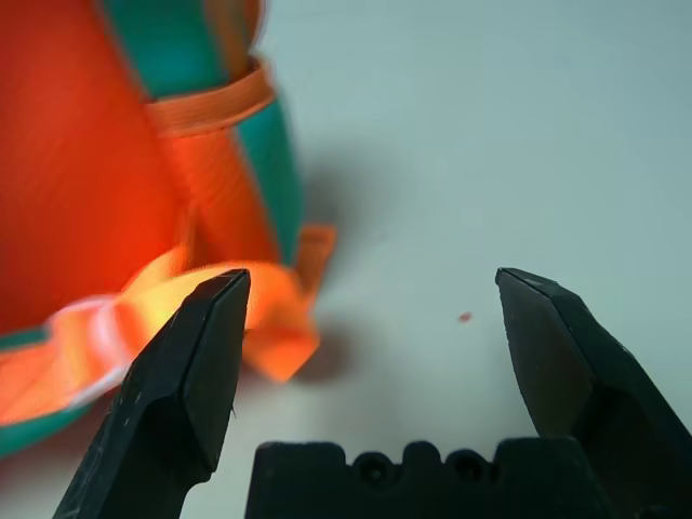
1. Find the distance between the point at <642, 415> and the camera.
2.7 in.
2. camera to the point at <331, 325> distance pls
8.5 in.
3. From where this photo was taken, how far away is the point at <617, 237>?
8.7 in.
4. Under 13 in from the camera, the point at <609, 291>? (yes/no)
Yes.
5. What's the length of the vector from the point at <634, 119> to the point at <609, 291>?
5.9 in.
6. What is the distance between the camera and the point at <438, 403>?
7.1 in.
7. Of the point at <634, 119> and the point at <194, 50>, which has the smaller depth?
The point at <194, 50>.
